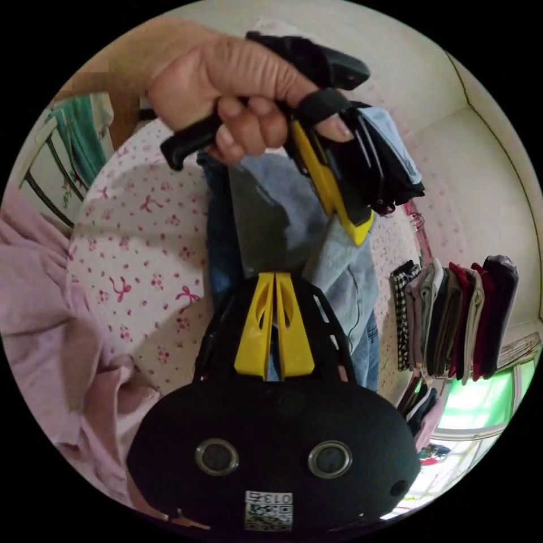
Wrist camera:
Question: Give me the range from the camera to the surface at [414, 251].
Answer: The surface at [414, 251] sits about 81.2 cm away.

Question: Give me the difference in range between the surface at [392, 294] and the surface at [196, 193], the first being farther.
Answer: 27.3 cm farther.

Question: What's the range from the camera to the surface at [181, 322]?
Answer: Roughly 20.3 cm.

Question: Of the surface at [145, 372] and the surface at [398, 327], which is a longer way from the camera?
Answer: The farther one is the surface at [398, 327].

